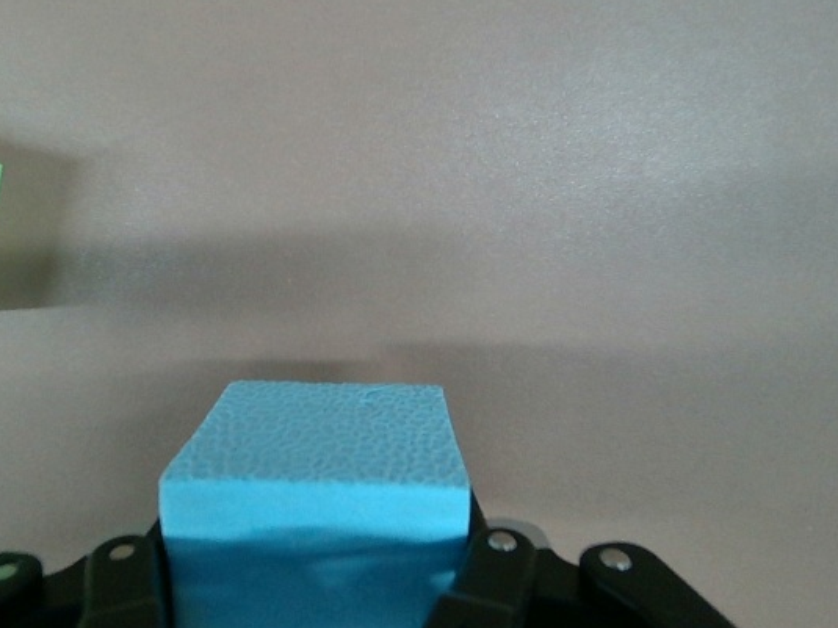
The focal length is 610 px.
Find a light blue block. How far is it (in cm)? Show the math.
Location: (315, 501)
Edges: (160, 508), (469, 508)
Span in pixels = 469 - 160 = 309 px
Real span ≈ 6.0 cm
Distance from the camera = focal length * real span / span in pixels = 610 * 6.0 / 309 = 11.8 cm
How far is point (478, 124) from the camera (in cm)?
22.0
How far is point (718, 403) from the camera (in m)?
0.22
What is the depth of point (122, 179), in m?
0.23
